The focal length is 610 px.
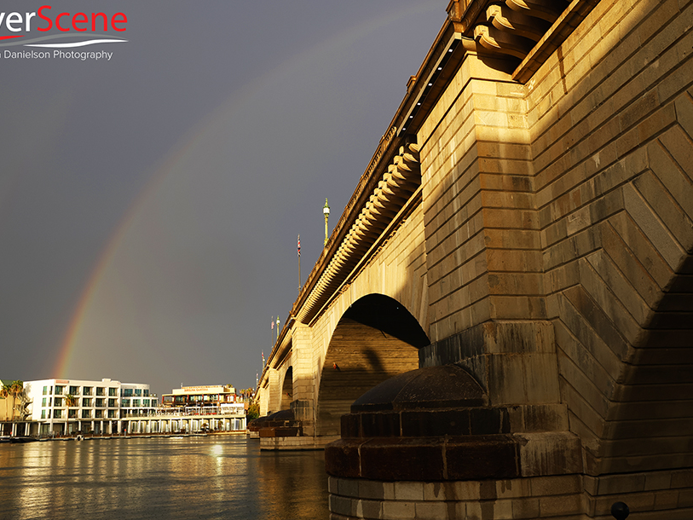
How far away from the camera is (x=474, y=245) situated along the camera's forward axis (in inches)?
386

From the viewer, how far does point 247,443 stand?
208 feet

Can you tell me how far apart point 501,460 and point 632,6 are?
6208mm

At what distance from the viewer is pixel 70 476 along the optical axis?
26.0 metres

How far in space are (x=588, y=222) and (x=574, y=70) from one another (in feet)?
7.65

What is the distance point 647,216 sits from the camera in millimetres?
7114

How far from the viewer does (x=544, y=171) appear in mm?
9609

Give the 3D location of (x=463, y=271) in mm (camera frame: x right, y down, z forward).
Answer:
(1961, 193, 10208)

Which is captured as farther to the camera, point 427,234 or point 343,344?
point 343,344

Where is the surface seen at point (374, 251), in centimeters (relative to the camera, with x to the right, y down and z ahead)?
(102, -32, 2195)

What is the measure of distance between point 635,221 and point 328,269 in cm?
2081

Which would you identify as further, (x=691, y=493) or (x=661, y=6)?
(x=691, y=493)

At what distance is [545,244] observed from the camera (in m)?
9.54

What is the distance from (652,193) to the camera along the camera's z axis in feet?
23.1

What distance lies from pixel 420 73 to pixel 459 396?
6096 millimetres

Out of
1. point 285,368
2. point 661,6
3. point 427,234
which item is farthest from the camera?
point 285,368

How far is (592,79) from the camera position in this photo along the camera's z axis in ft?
27.6

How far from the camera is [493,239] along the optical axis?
9490mm

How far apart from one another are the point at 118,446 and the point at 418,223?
2512 inches

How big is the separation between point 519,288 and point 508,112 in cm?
302

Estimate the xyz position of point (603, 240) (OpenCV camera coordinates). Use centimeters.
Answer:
(339, -25, 796)

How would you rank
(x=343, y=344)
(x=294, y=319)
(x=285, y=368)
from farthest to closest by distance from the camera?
(x=285, y=368) > (x=294, y=319) > (x=343, y=344)

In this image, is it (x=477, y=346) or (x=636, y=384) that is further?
(x=477, y=346)
